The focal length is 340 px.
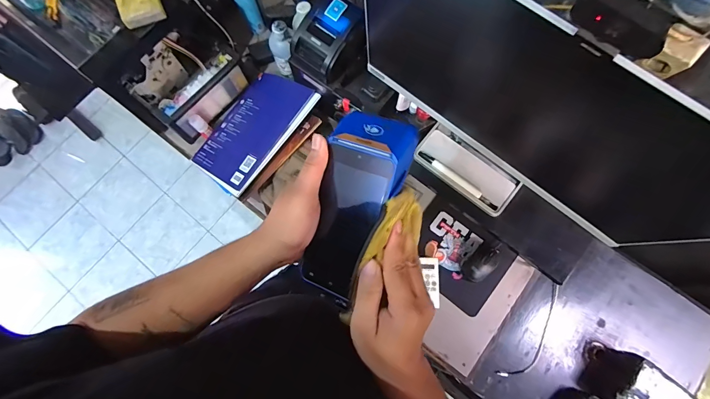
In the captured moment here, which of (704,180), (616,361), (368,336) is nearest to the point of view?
(368,336)

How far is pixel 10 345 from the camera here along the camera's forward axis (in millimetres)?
301

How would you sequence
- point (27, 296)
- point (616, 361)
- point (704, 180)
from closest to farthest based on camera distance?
1. point (704, 180)
2. point (616, 361)
3. point (27, 296)

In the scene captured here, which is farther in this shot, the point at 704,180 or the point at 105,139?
the point at 105,139

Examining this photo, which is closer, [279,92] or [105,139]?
[279,92]

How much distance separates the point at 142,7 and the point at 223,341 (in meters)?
0.66

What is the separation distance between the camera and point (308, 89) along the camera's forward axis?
81.1 cm

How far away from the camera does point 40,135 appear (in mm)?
1783

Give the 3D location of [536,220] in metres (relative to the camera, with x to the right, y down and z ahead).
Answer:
(0.362, 0.042, 0.677)

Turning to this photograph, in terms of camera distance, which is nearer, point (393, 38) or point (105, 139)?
point (393, 38)

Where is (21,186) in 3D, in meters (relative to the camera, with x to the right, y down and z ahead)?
(-1.721, -0.069, 1.751)

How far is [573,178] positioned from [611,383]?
46.8 cm

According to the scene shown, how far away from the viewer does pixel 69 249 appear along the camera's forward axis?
162.6 cm

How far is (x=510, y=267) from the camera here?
801 millimetres

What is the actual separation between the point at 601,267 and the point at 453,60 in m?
0.65

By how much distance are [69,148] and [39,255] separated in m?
0.58

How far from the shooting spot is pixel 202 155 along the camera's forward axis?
2.794 feet

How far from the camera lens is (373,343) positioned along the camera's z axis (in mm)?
322

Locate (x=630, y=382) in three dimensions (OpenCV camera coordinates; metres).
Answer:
(0.594, 0.395, 0.732)

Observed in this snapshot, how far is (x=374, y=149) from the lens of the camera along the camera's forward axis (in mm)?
317

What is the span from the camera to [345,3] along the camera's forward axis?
682mm

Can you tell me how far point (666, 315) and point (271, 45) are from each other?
3.882 feet

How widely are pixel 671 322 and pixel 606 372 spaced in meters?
0.24
